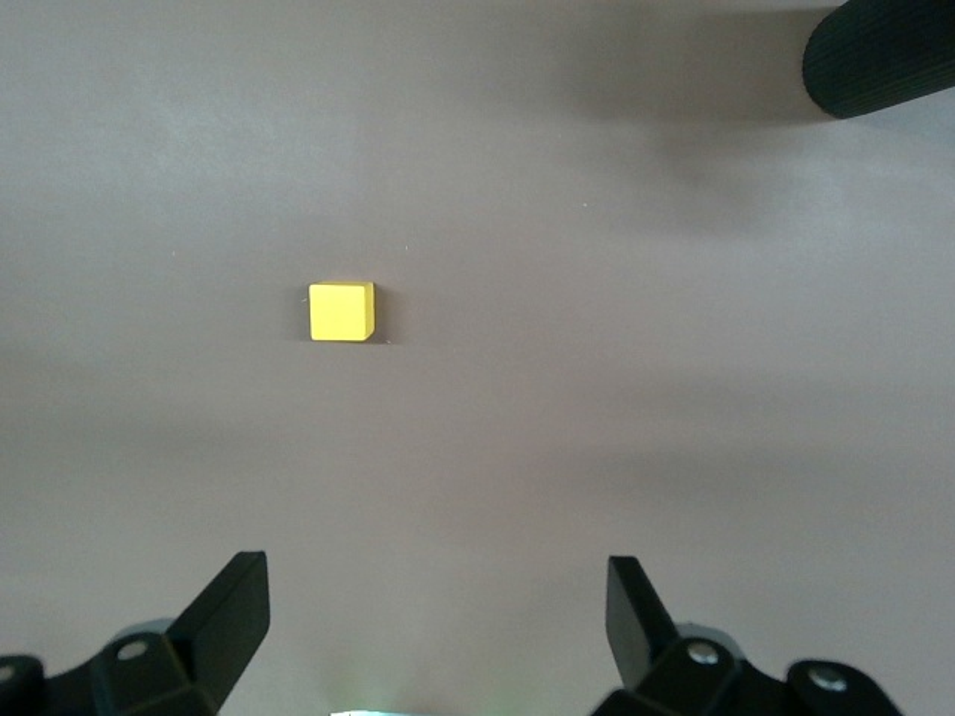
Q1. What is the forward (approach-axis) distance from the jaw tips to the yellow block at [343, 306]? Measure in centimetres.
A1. ~35.3 cm

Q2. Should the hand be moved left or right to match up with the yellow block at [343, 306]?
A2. left

